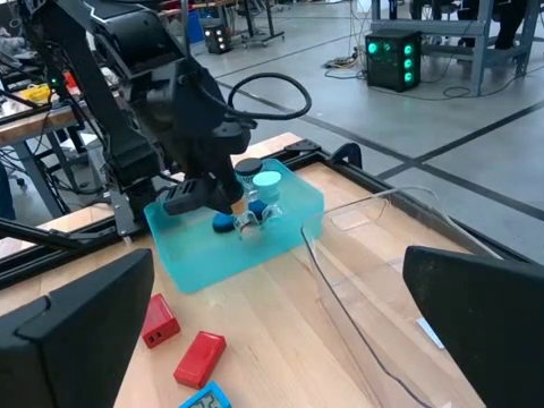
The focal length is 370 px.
<question>Which border of the image, right or left, is nearer to the red plug block at <161, 326>?</question>
<answer>left</answer>
<question>If you stood behind the camera looking the way it points, which hand would be on the side of the red plug block at <161, 326>: right or left?</question>
<answer>left</answer>
